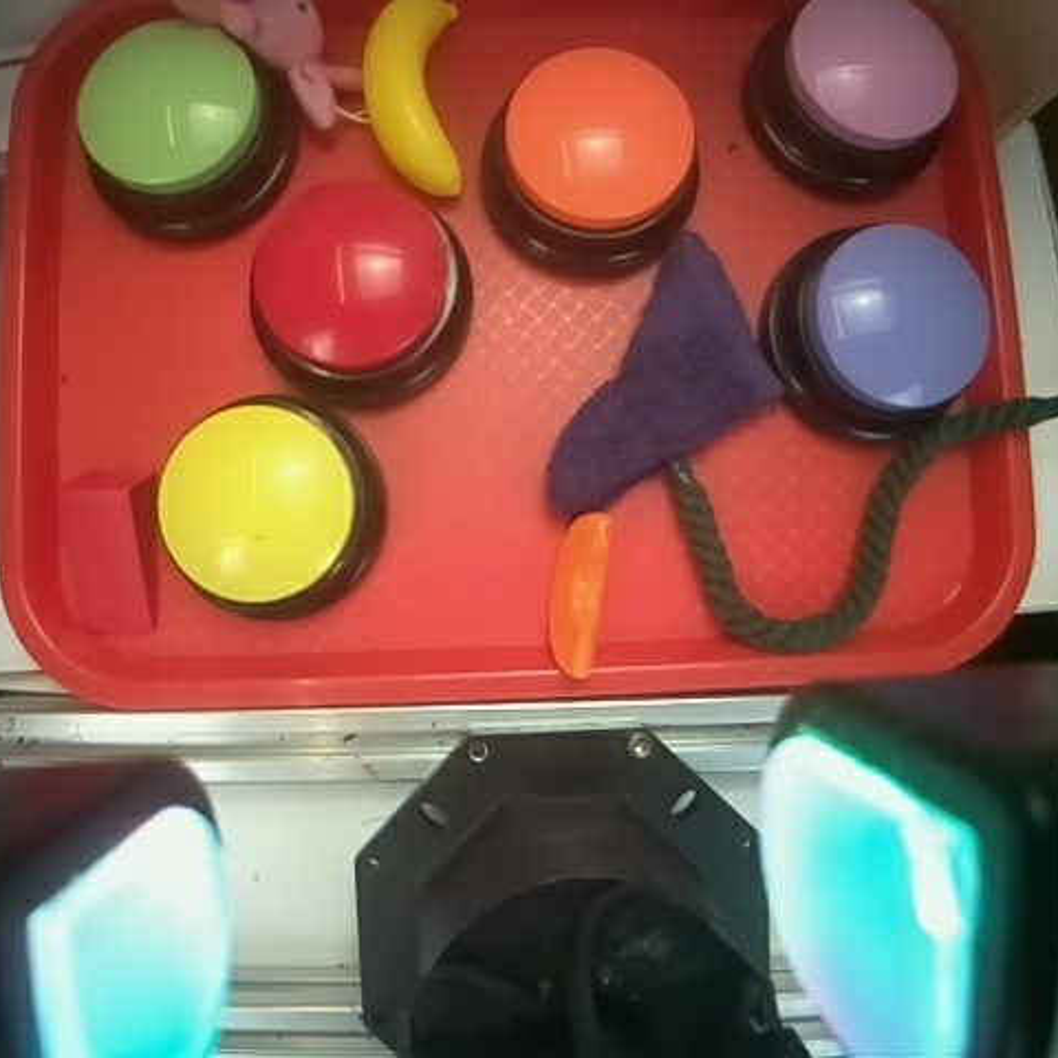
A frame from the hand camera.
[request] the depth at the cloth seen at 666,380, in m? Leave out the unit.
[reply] 0.274
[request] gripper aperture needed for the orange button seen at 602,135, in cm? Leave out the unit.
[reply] 7.0
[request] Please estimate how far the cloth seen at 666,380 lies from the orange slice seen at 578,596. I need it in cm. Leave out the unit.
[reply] 8.8
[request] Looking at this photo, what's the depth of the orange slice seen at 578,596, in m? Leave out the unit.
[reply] 0.270
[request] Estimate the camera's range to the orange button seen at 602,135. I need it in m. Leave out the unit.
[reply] 0.258
